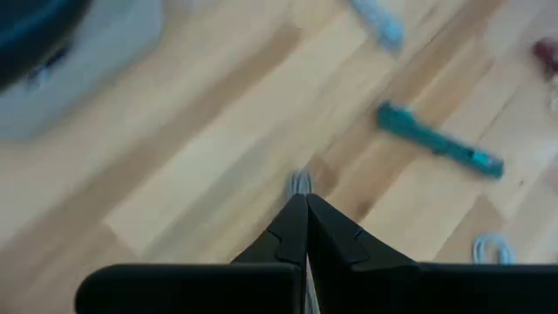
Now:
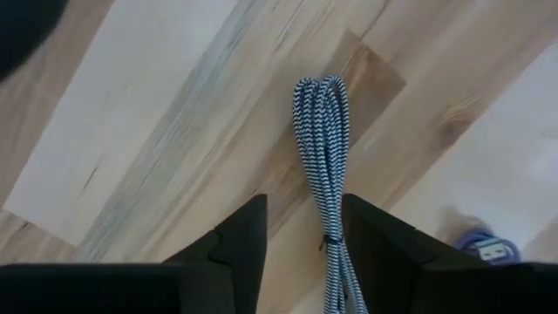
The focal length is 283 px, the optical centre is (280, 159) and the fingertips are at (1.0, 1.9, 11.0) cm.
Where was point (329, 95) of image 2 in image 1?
[305, 181]
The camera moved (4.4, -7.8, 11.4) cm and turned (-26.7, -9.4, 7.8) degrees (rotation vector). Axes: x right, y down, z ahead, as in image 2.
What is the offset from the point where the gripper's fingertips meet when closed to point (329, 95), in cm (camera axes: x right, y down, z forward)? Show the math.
In image 1: (305, 181)
Lens distortion: small
Without the rotation = (305, 181) rotated by (26.7, 9.4, -7.8) degrees = (351, 34)
Shift in y = 34 - 95 = -61 px
Pixels from centre = 34 - 159 = -125 px
Depth = (focal length * move down - pixels from centre * move ahead) / shift = (283 * (-7.8) - (-125) * 11.4) / (-61) = (-2207.4 - (-1425)) / (-61) = -782.4 / (-61) = 12.8 cm
Right of the camera = (x - centre x) * depth / focal length = (329 - 280) * 12.8 / 283 = 2.2 cm
Down from the camera = (y - centre y) * depth / focal length = (95 - 159) * 12.8 / 283 = -2.9 cm
Offset = (right, down, depth) - fingertips = (2.2, -2.9, 12.8) - (1.0, 1.9, 11.0) = (1.2, -4.8, 1.8) cm
Would closing now pinch that exact spot? no
